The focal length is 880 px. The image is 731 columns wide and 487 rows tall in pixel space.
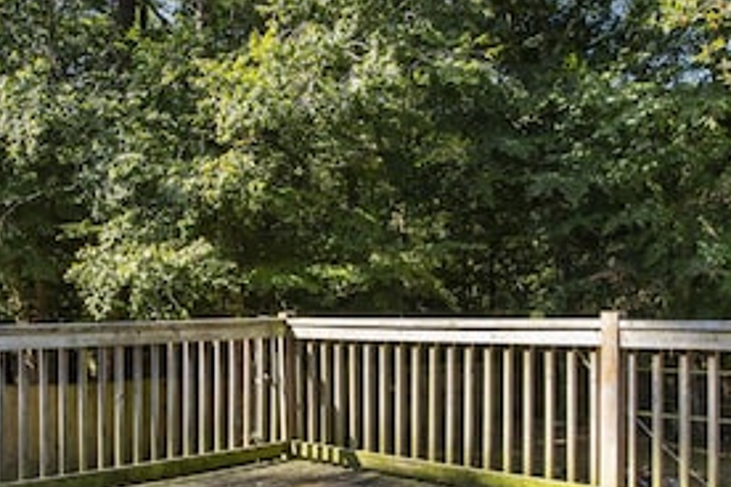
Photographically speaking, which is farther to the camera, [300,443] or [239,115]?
[239,115]

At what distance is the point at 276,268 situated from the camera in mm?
8721

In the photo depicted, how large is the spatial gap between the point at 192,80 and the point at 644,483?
5.71 metres

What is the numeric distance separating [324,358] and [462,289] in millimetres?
6669

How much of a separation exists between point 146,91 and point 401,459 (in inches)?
196

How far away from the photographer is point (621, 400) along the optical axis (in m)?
4.14

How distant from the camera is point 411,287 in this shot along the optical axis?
9.49 meters

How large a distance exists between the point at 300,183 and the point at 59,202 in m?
2.53

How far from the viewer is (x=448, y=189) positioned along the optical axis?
10.1m

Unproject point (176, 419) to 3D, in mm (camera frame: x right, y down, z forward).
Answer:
(-1167, 1082, 5237)

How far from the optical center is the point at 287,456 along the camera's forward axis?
5.38 meters

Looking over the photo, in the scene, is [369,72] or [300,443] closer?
[300,443]

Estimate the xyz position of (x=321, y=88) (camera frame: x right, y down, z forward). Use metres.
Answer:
(-0.40, -1.28, 7.55)

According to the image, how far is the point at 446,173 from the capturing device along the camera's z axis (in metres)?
9.85

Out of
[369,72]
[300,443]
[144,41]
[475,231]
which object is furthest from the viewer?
[475,231]

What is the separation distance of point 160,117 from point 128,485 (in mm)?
4559

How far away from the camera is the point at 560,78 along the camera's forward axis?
9.94 meters

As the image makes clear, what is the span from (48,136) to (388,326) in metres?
4.76

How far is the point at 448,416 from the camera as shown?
4.81 m

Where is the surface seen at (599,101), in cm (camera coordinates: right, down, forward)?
(224, -135, 918)

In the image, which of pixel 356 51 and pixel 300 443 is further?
pixel 356 51

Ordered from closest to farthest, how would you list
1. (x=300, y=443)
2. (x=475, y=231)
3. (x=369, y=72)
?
(x=300, y=443)
(x=369, y=72)
(x=475, y=231)

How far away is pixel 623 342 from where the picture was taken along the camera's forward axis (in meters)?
4.09
